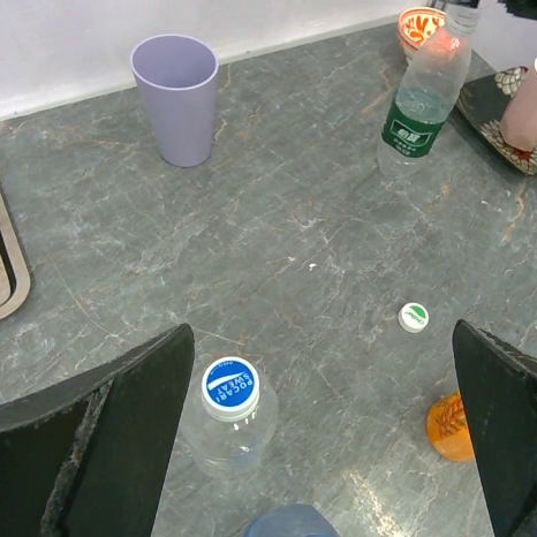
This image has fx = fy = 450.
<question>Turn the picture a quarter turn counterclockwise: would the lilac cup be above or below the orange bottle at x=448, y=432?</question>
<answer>Below</answer>
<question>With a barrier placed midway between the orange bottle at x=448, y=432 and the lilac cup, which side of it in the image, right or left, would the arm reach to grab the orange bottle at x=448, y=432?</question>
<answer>Right</answer>
